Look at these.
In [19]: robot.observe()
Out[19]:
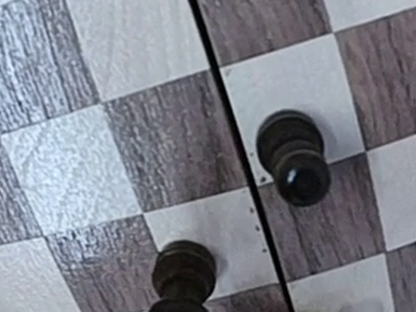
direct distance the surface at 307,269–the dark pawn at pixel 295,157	4.9 cm
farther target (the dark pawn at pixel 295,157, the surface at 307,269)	the surface at 307,269
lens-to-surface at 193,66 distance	11.4 cm
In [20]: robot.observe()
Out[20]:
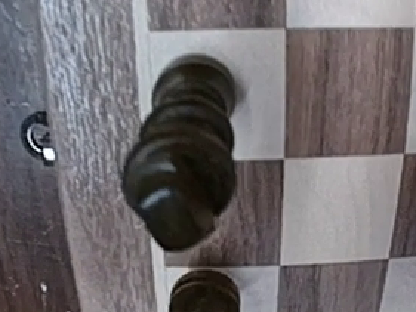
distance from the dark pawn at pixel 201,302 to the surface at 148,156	6.4 cm
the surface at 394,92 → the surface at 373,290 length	5.7 cm
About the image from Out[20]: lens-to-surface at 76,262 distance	13.1 cm
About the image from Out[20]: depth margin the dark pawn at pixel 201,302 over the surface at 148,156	5.3 cm
